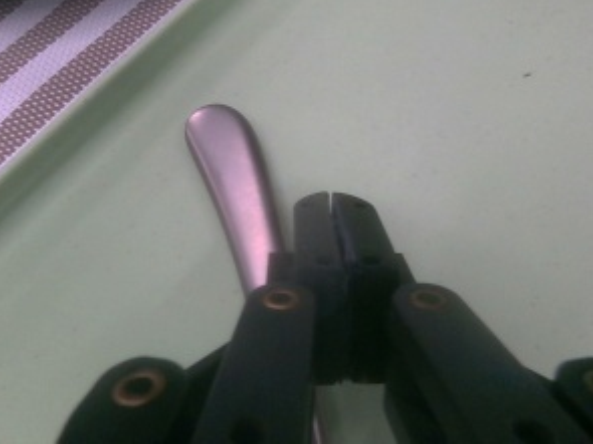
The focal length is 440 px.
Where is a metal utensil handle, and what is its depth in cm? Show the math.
Position in the image: (236, 185)
Edges: (214, 204), (268, 183)
Size in the image = √((268 − 214)² + (204 − 183)²) = 58 px
Physical size ≈ 1.6 cm
Depth = focal length × physical size ÷ size in the image = 440 × 1.6 ÷ 58 = 12.1 cm
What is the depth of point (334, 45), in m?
0.139
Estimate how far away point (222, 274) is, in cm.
11.6
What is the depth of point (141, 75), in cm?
13.1
